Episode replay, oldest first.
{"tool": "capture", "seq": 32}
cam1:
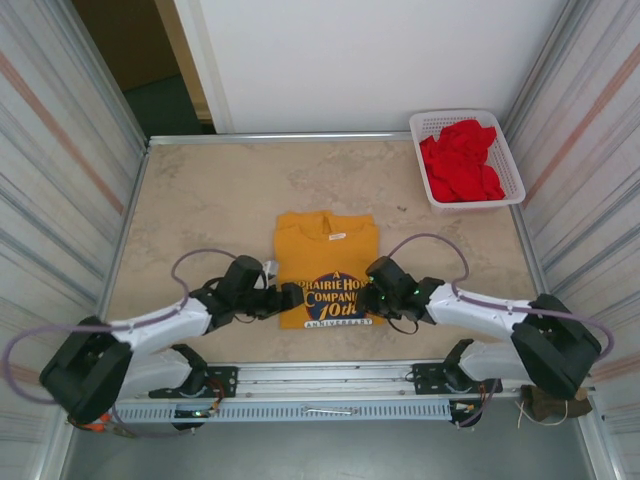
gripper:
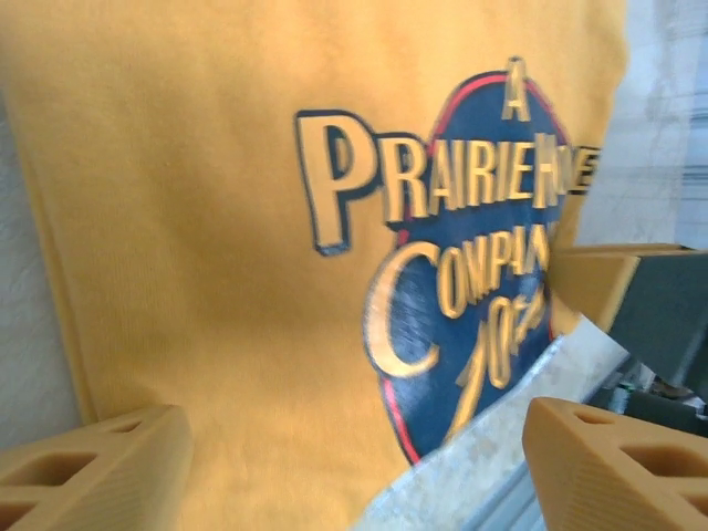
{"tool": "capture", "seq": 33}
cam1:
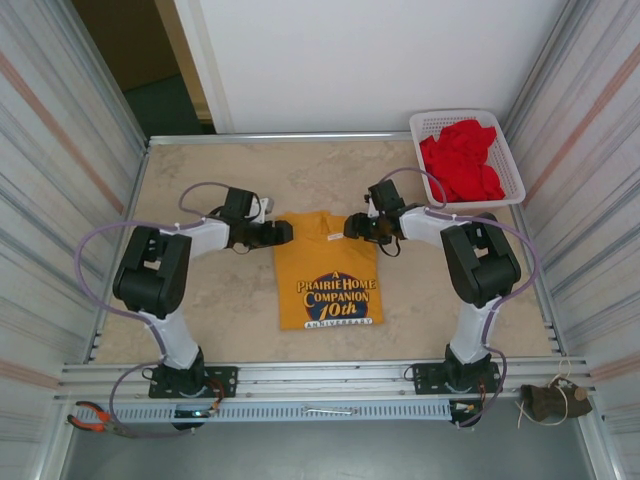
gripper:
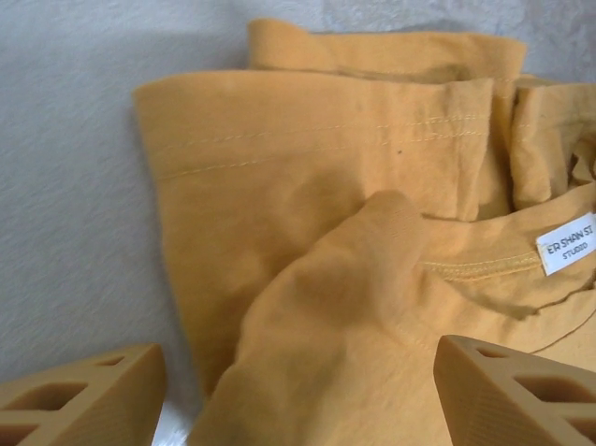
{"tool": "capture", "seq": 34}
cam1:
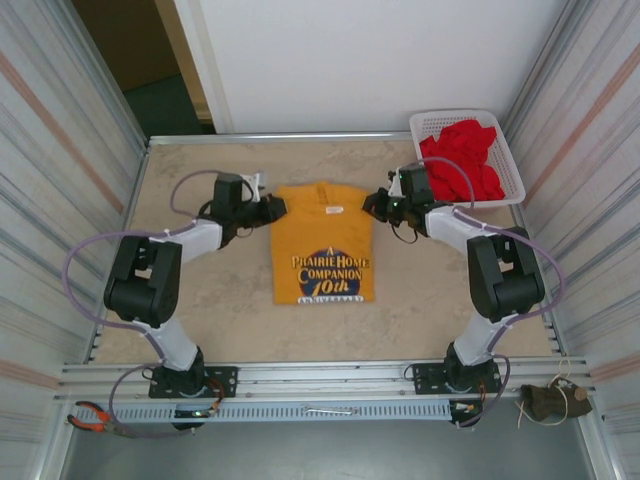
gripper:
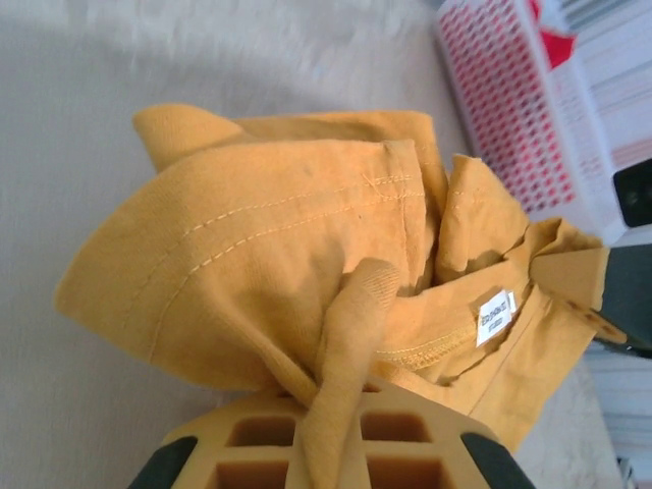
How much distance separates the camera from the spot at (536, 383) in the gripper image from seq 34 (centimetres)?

23.2

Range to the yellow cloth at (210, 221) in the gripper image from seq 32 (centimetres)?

9.3

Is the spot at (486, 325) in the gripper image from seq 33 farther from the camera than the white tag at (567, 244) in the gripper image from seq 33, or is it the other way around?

white tag at (567, 244) in the gripper image from seq 33

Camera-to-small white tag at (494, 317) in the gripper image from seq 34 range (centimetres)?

18.5

